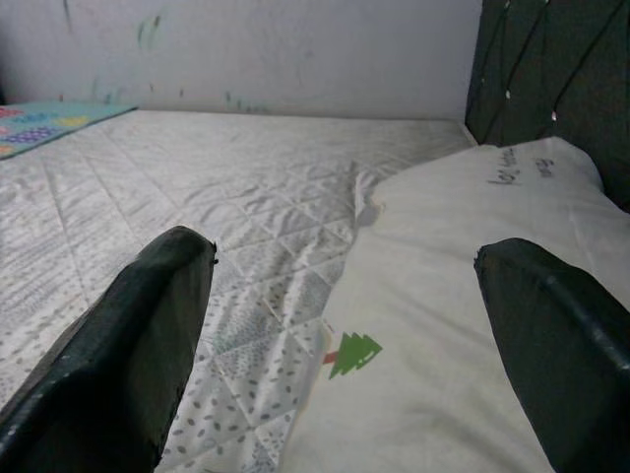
how far away is the surface at (465,232) from the camera in this shot
Report lengths in centimetres.
Answer: about 34.9 centimeters
how far away is the surface at (65,281) from the camera in this shot
Report lengths in centimetres.
Answer: about 56.8 centimeters
how far away is the surface at (91,167) from the camera in this shot
Report lengths in centimetres.
Answer: about 98.8 centimeters
how far away is the surface at (124,304) from the camera in this shot
Report lengths in centimetres.
Answer: about 6.4 centimeters
how far away is the surface at (208,386) from the camera in this shot
Report lengths in centimetres.
Answer: about 41.1 centimeters
how far away is the surface at (567,388) from the camera in this shot
Report lengths in centimetres.
Answer: about 6.9 centimeters
